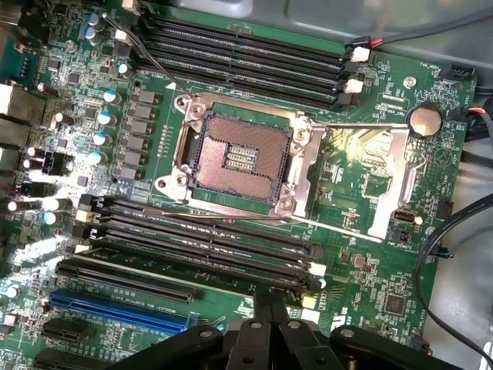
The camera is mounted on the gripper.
* **the motherboard located at column 293, row 175 distance from the square metal CPU socket located at column 240, row 159:** 3.6 cm
* **the square metal CPU socket located at column 240, row 159 est. width:** 6.0 cm
* **the square metal CPU socket located at column 240, row 159 distance from viewpoint:** 20.1 cm
